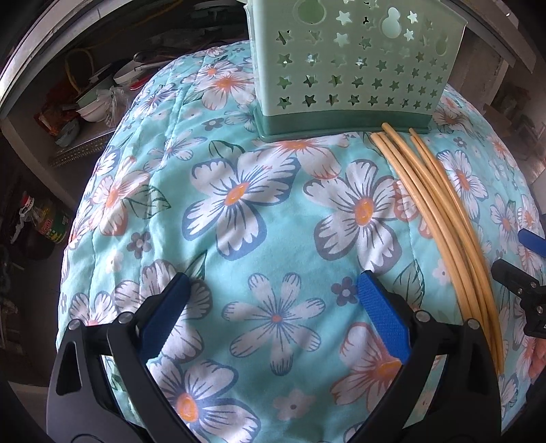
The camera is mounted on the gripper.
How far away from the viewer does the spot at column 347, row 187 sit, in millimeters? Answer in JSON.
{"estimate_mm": 127}

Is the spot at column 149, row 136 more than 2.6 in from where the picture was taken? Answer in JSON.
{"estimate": true}

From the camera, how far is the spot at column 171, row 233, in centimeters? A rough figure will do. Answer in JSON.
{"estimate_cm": 11}

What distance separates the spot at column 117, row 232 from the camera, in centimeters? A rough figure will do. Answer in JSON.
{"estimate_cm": 11}

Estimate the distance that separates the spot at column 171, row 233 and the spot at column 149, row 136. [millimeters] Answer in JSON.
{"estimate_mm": 103}

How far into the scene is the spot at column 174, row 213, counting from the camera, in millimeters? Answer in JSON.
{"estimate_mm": 119}

